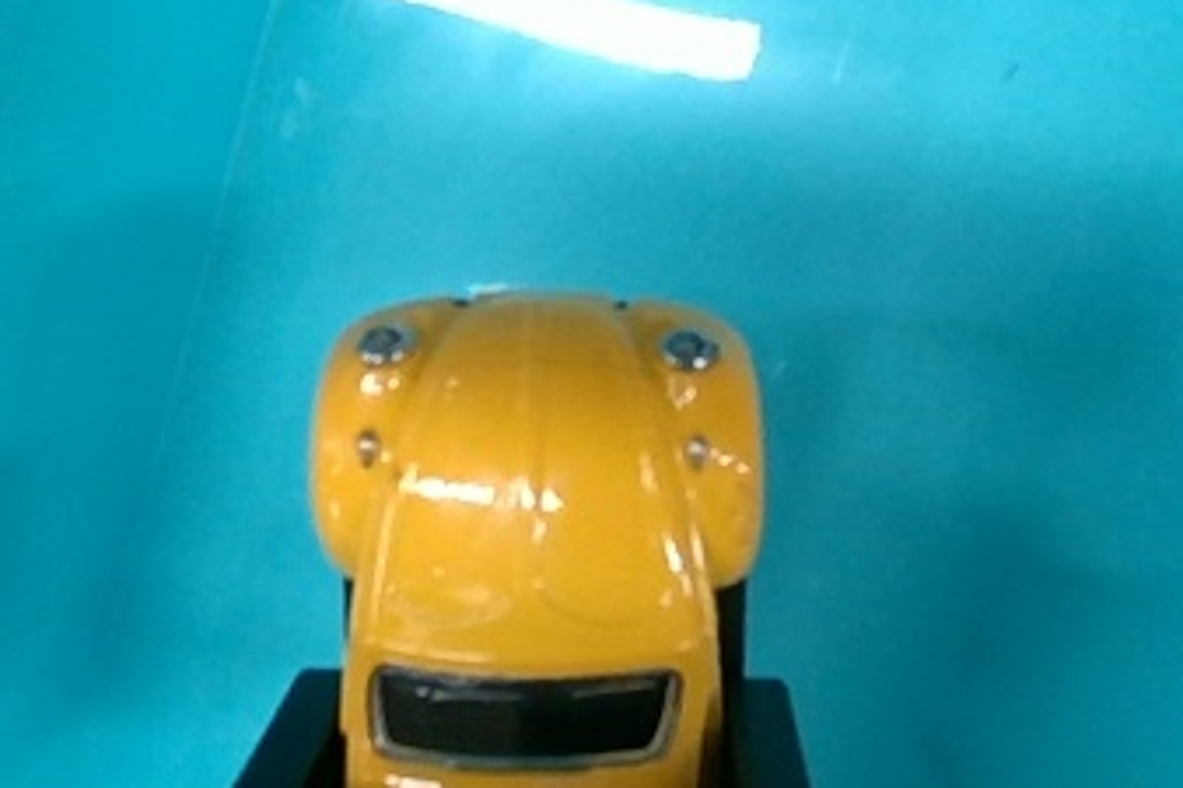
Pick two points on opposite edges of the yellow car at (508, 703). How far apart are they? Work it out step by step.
True span ~ 3.8 cm
Edges: (344, 703), (722, 703)
Span in the image = 722 - 344 = 378 px
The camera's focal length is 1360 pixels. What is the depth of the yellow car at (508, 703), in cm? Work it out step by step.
Depth = focal length * true span / span in the image = 1360 * 3.8 / 378 = 13.7 cm
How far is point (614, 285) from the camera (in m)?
0.266
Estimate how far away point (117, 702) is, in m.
0.282
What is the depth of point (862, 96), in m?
0.259
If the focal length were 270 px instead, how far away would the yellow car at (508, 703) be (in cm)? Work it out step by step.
Depth = focal length * true span / span in the image = 270 * 3.8 / 378 = 2.7 cm
